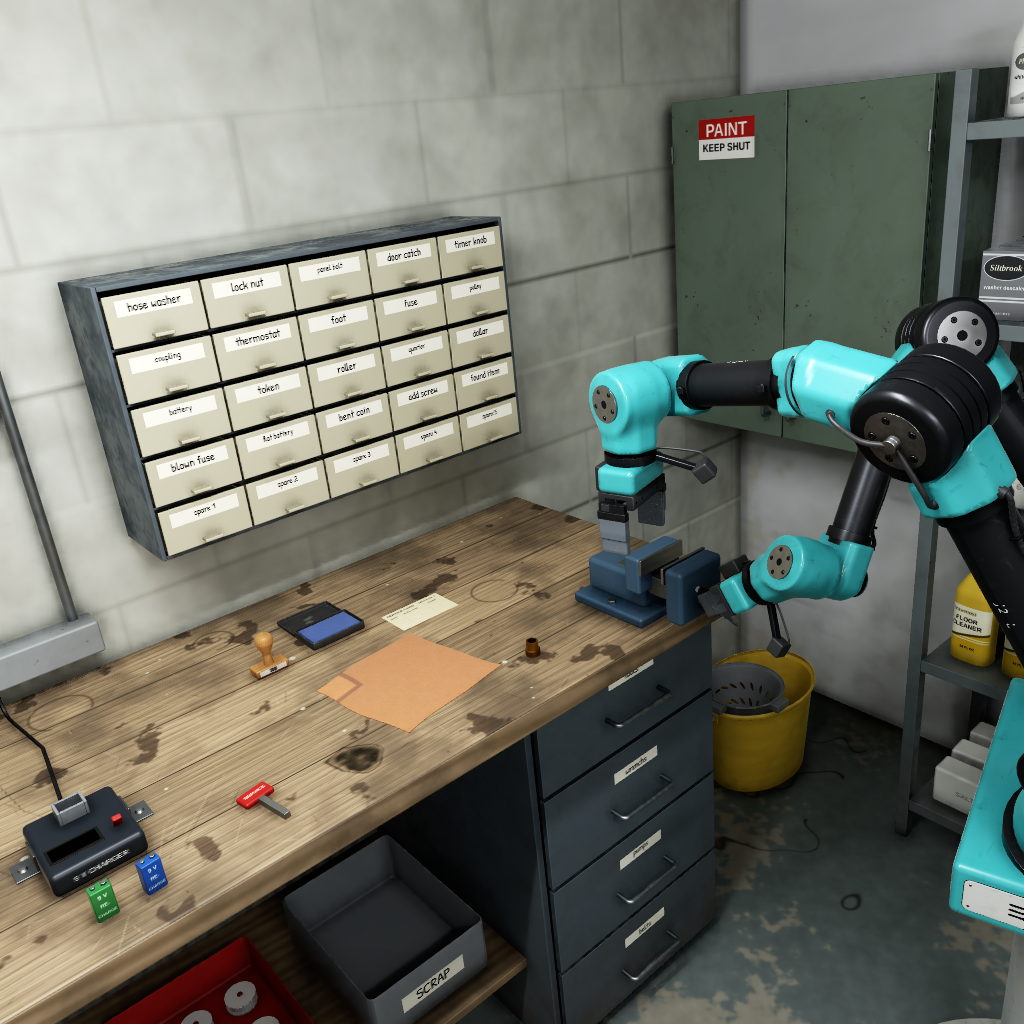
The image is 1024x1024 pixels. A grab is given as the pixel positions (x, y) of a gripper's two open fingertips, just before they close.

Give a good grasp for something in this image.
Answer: [[132, 887], [170, 866]]

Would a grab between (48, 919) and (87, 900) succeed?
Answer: No

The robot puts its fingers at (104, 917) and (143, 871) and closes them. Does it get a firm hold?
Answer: No

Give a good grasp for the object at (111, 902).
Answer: [[83, 906], [125, 902]]

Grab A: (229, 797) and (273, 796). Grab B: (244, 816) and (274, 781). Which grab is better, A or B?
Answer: B

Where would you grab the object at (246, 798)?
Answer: [[239, 815], [279, 799]]

